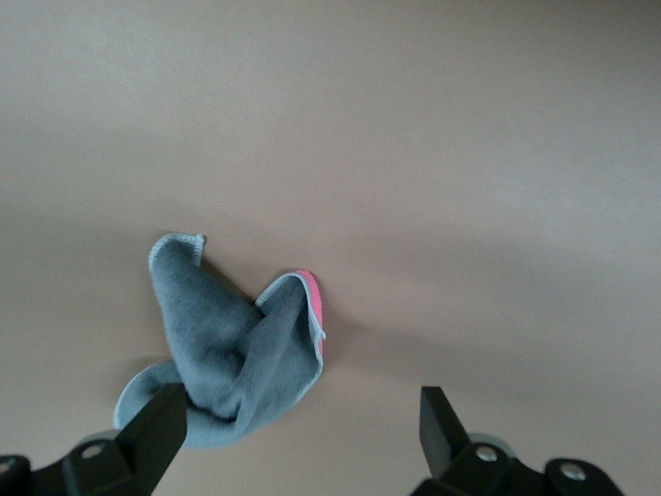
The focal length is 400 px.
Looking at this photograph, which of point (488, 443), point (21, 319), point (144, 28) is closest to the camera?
point (488, 443)

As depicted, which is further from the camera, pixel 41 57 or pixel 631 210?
pixel 631 210

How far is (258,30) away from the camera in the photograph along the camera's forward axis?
282 mm

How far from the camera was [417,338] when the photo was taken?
0.336 m

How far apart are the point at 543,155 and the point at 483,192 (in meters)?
0.052

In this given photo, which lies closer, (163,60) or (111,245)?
(163,60)

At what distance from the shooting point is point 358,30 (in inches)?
11.11

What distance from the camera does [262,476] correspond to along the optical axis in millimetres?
369

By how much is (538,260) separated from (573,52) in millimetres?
156

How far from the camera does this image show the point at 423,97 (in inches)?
11.50

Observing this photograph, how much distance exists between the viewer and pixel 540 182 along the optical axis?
0.306 metres

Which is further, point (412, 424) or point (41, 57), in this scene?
point (412, 424)

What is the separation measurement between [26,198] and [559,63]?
1.365ft

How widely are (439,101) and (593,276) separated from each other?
189 mm

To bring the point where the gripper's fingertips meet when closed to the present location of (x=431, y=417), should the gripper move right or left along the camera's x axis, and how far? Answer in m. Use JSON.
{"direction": "right", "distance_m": 0.043}

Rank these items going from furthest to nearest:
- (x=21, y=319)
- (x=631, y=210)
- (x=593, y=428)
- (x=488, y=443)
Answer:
(x=593, y=428), (x=21, y=319), (x=631, y=210), (x=488, y=443)

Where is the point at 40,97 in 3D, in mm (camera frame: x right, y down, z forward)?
(-217, -113, 293)

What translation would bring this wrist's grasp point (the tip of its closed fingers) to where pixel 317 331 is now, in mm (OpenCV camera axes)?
(-1, 0, 131)

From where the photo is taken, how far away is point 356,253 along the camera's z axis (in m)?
0.319

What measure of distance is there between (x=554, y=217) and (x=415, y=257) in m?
0.113

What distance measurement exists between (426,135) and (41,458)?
0.442 meters

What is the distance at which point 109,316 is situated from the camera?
33.3 cm

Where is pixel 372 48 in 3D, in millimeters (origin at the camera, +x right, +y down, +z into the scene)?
(28, -144, 285)

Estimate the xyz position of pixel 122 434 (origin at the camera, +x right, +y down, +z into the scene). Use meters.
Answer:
(-0.061, 0.053, 0.114)

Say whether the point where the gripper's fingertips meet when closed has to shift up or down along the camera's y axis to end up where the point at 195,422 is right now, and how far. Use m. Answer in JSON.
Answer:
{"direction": "down", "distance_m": 0.063}

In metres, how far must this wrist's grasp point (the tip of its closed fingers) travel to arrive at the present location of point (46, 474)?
0.088

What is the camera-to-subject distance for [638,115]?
0.295 m
